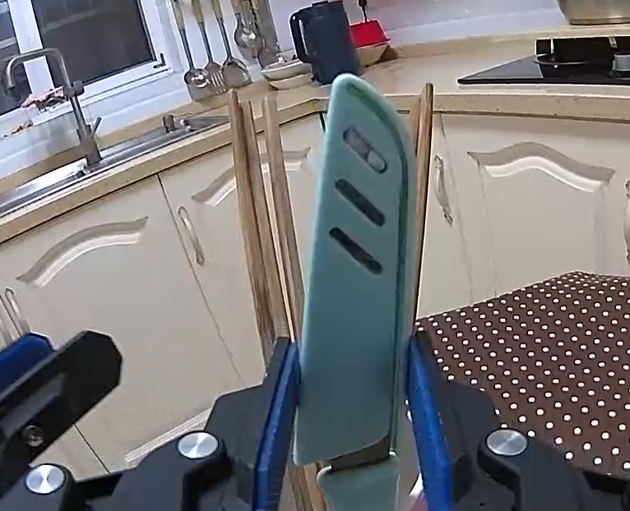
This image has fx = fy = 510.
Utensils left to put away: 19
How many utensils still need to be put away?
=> 19 utensils
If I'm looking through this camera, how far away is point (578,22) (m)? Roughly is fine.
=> 0.7 m.
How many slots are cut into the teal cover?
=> There are three slots in the teal cover.
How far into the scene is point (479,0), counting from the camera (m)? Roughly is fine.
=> 1.3 m.
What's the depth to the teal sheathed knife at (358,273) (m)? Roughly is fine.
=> 0.1 m.
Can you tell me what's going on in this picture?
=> A gripper with blue-padded jaws is at a teal-sheathed knife standing upright among wooden sticks, with a kitchen in the background.
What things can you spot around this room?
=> I can see a teal knife cover, wooden chopsticks, cream cabinets, a sink with a faucet, hanging utensils, a dark pitcher, a stovetop and a polka-dot cloth.
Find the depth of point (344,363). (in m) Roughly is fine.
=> 0.1 m.
